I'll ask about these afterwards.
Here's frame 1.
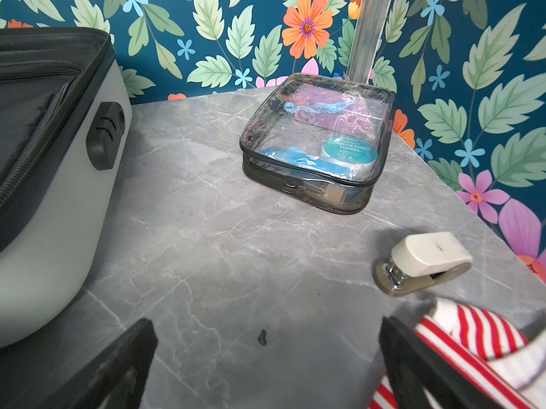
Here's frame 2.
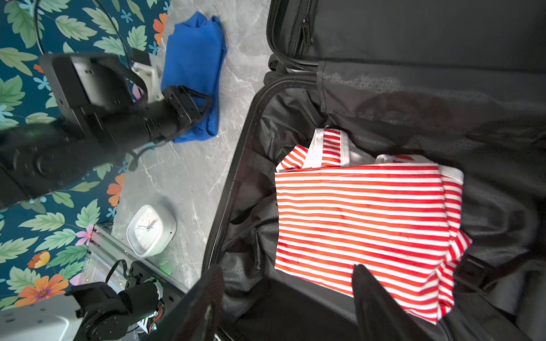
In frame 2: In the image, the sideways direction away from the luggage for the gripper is left.
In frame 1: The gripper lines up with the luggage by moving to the left.
